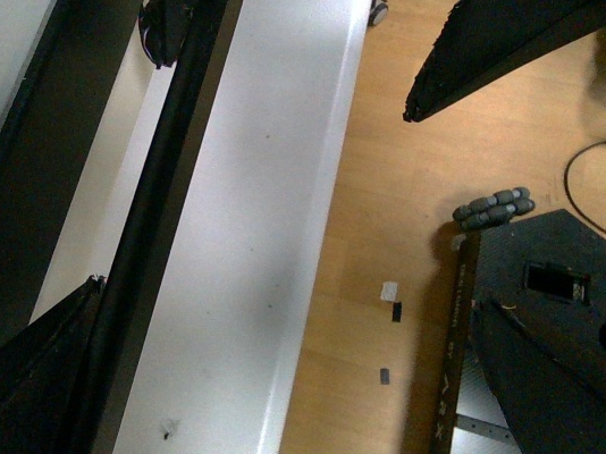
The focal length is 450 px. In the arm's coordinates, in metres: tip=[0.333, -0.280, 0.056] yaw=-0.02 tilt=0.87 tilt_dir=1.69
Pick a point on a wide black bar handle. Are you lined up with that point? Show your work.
Wide black bar handle: at (163, 217)
Where the gripper would land if it went straight down: (299, 319)
Gap right in the image ≈ -0.023 m
Gap up in the image ≈ 0.012 m
Image right, in the arm's axes = (cos(yaw), sin(yaw)) = (cos(-0.02), sin(-0.02)) = (1.000, -0.020)
Image up, in the arm's axes = (-sin(yaw), cos(yaw)) = (0.020, 1.000)
Move = gap right × image right + gap up × image up = -0.023 × (1.000, -0.020) + 0.012 × (0.020, 1.000) = (-0.023, 0.012) m
Target = tip + move = (0.333, -0.280) + (-0.023, 0.012) = (0.310, -0.268) m
Distance to move = √((-0.023)² + 0.012²) = 0.026 m
Lined up (within 0.02 m)? 0.026 ≥ 0.02, so no
